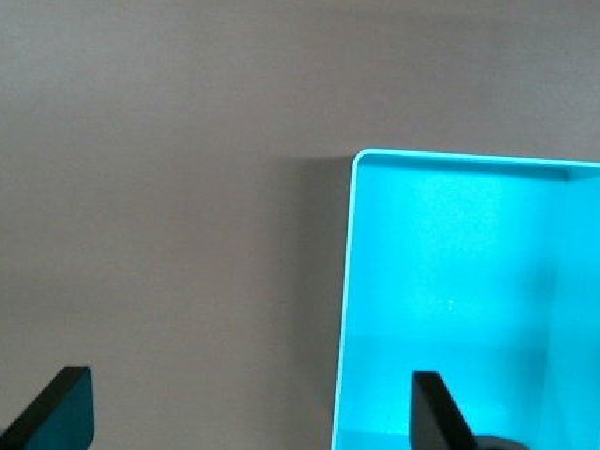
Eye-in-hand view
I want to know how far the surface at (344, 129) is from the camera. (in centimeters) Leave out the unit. 52.7
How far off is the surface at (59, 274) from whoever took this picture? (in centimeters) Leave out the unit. 56.0
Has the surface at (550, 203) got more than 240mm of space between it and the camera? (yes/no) Yes
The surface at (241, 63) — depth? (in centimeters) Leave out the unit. 51.5
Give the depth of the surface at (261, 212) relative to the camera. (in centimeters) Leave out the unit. 54.5
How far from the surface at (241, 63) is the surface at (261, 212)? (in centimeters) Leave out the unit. 14.7
